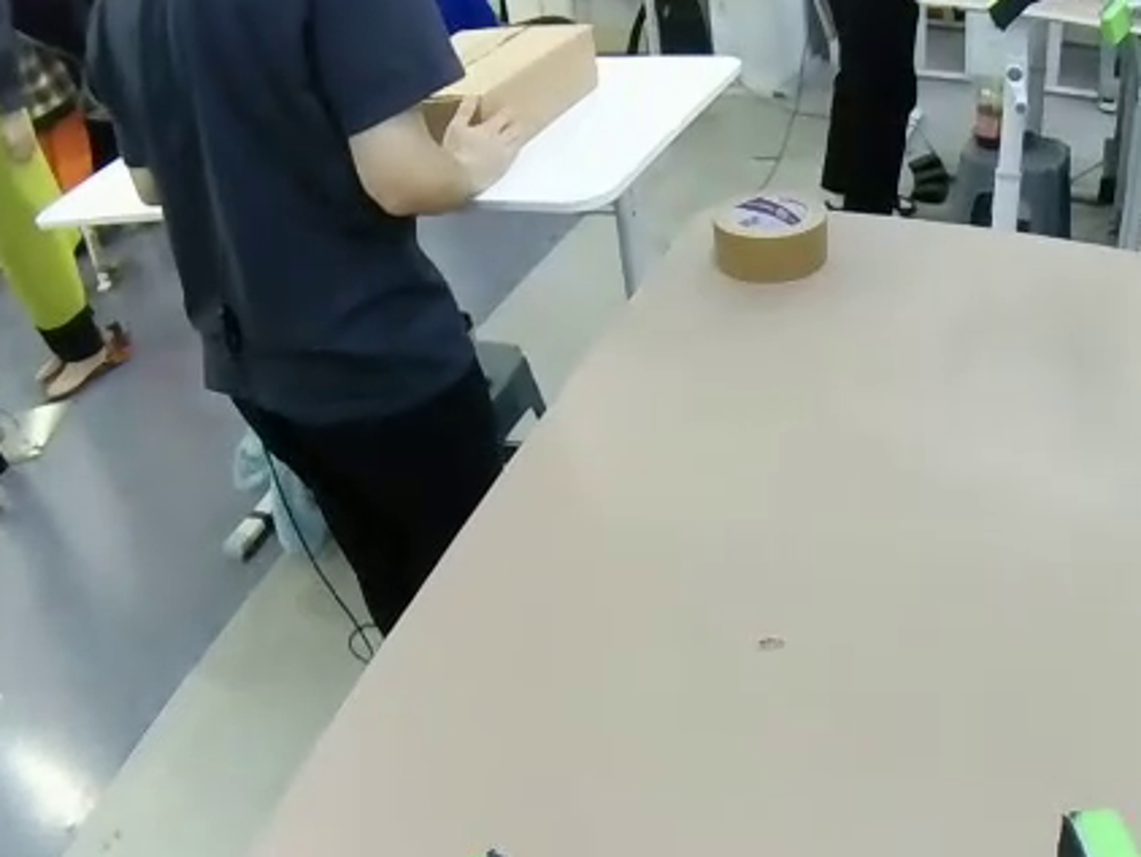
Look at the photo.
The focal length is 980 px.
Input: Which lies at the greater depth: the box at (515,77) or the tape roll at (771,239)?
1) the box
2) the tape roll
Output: 1
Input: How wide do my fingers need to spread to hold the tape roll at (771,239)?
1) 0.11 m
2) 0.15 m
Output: 1
